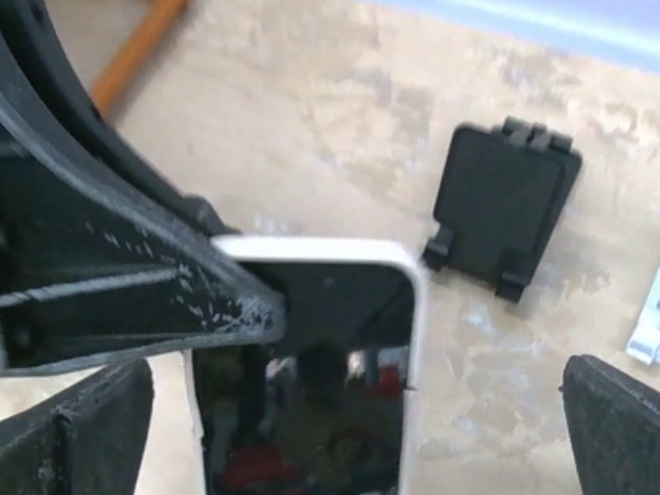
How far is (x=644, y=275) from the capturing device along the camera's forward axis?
44.5 cm

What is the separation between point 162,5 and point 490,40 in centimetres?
26.5

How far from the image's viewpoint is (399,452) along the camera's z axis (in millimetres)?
233

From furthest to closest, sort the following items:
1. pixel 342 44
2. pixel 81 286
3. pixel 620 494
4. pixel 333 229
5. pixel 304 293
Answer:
pixel 342 44
pixel 333 229
pixel 304 293
pixel 81 286
pixel 620 494

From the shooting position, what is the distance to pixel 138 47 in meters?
0.568

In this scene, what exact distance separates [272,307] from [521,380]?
0.859 feet

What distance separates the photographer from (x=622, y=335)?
42.8cm

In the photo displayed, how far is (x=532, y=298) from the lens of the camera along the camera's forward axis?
17.63 inches

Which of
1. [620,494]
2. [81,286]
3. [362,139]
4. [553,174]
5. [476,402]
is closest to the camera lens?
[620,494]

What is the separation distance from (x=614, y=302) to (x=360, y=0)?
0.328 meters

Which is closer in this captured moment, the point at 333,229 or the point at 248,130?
the point at 333,229

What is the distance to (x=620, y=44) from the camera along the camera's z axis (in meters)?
0.547

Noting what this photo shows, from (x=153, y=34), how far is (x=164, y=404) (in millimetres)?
301

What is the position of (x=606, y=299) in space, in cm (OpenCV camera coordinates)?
(17.8, 3.4, 44.0)

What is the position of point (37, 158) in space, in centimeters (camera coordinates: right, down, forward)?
(-7.4, -2.2, 18.3)

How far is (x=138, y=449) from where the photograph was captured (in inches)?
5.55

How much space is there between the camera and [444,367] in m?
0.432

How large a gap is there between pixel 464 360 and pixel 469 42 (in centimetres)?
26.7

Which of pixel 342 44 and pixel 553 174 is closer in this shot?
pixel 553 174

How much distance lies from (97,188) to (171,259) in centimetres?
2.7

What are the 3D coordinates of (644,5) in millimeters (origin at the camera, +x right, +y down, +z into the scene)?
(236, -181, 523)

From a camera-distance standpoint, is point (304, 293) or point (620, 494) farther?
point (304, 293)

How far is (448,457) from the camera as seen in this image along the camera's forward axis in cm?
40.5
